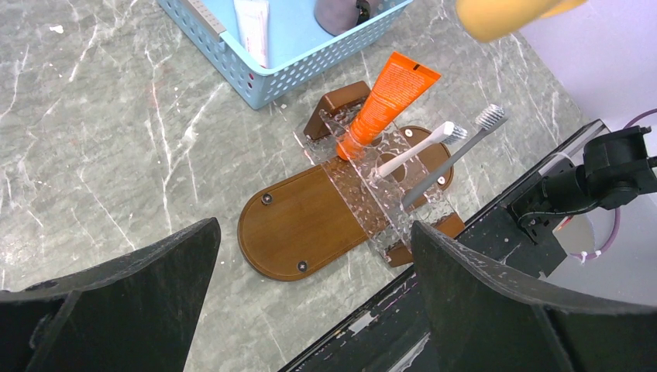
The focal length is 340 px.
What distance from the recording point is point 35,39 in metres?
0.353

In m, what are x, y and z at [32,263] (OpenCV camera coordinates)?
(-0.254, 0.065, 0.284)

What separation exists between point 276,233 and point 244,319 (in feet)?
0.290

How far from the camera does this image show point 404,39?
56.4 centimetres

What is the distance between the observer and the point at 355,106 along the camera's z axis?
0.357m

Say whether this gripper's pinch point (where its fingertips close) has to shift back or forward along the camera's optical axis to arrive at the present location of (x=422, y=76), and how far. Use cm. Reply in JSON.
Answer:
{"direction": "forward", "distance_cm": 13.1}

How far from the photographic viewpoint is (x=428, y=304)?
12.5 cm

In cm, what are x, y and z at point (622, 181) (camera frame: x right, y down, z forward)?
(36.5, -0.8, 40.9)

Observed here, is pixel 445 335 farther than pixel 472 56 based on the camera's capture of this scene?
No

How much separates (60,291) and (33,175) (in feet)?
1.069

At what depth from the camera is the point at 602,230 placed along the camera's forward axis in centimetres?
55.8

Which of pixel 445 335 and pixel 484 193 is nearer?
pixel 445 335

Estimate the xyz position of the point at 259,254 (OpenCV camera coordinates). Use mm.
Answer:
(-67, 65, 327)

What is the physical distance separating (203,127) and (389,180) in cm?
21.9

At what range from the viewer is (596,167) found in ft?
1.415

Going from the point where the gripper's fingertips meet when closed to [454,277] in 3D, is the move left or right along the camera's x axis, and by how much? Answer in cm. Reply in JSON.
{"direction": "right", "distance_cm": 4.4}

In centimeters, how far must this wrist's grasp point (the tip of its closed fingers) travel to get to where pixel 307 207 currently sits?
21.3

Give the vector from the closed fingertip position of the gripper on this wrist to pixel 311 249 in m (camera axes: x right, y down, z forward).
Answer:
(-0.011, 0.046, 0.198)

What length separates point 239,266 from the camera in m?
0.342

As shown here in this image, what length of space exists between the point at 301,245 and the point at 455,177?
0.878ft

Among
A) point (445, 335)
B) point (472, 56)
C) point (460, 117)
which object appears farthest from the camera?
point (472, 56)

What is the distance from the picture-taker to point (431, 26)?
0.603m

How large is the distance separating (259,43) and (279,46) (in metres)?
0.049

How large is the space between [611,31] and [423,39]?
1.179ft

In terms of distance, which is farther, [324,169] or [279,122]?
[279,122]

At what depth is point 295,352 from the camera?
331 millimetres

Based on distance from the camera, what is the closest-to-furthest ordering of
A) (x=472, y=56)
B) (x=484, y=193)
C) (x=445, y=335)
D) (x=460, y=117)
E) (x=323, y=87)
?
(x=445, y=335), (x=323, y=87), (x=484, y=193), (x=460, y=117), (x=472, y=56)
